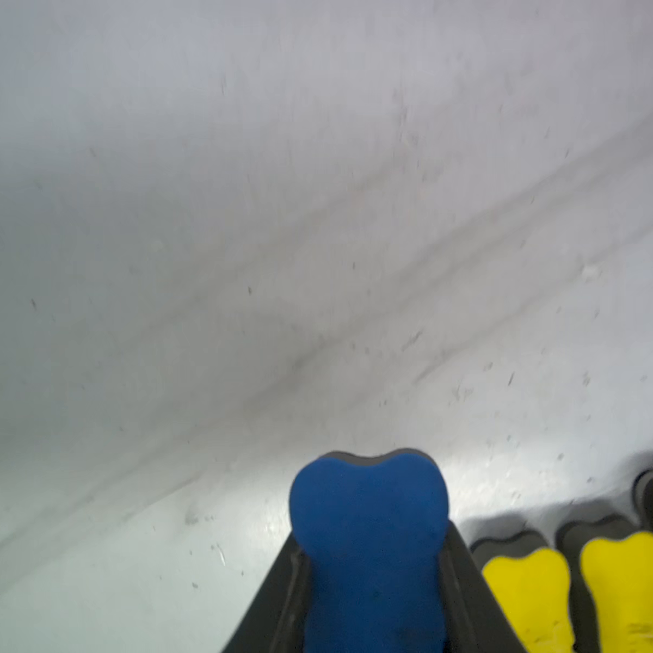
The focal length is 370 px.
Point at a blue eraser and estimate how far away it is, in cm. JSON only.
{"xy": [367, 506], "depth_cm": 8.1}
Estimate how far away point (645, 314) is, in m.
0.176
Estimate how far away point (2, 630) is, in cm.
16.3
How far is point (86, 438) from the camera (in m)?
0.165
